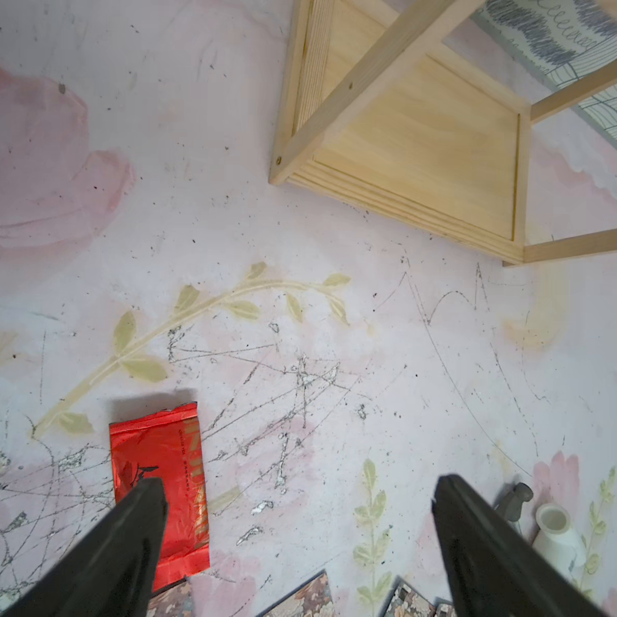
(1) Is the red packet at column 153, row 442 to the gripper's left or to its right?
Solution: left
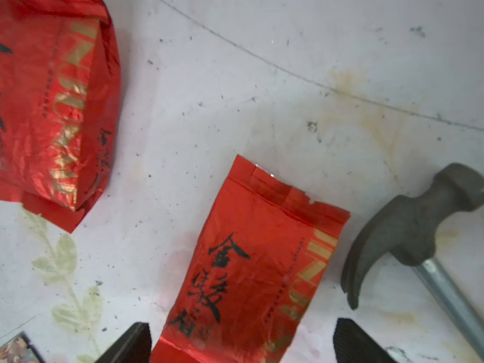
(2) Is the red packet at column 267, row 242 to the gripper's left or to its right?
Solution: right
